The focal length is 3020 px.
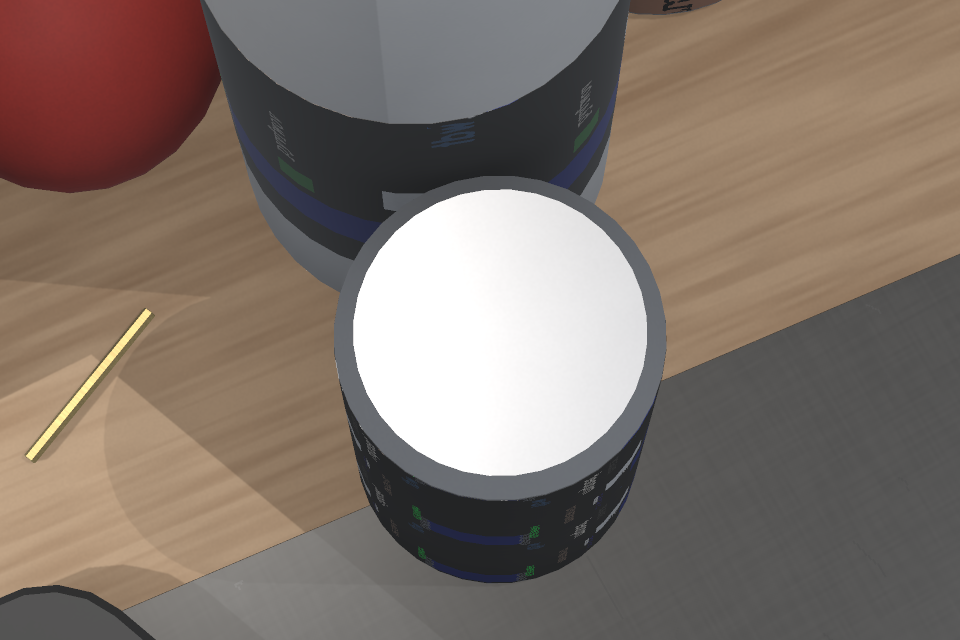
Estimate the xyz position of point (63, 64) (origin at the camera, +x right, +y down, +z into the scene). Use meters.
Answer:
(-0.092, -0.056, 0.667)

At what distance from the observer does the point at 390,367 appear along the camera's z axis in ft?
1.945

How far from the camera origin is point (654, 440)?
28.13 inches

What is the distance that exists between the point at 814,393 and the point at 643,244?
0.054 meters

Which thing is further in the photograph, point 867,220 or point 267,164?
point 867,220

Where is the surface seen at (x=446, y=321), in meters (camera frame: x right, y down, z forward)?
(-0.007, 0.000, 0.595)

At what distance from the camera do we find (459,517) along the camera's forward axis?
0.617 meters

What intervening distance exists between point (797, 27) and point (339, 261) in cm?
13.3

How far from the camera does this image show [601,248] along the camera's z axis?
0.598 m

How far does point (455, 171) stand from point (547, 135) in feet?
0.067

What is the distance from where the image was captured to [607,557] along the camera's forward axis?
0.708m

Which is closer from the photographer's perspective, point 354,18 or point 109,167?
point 354,18

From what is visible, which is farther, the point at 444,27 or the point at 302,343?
the point at 302,343

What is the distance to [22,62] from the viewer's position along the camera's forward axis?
2.189ft

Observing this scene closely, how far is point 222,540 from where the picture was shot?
2.324ft

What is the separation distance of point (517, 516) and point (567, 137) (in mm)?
79

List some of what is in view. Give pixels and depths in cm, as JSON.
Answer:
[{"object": "can", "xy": [499, 374], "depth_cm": 59.3}]

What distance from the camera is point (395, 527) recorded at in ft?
2.232
